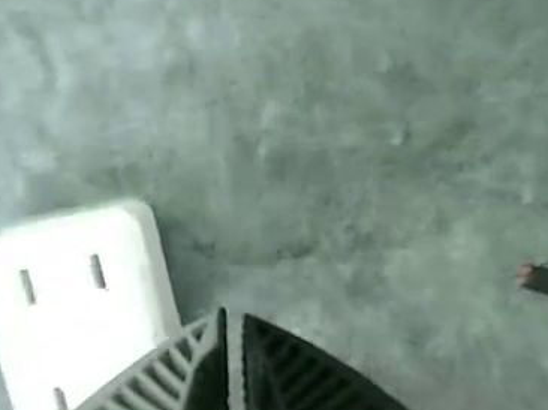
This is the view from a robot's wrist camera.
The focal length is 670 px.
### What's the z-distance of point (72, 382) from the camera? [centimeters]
13.5

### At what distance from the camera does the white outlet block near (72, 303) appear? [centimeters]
13.1

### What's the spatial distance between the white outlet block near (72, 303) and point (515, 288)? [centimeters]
9.0

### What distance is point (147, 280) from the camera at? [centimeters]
13.1

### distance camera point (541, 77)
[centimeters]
13.0

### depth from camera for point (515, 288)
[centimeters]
14.0

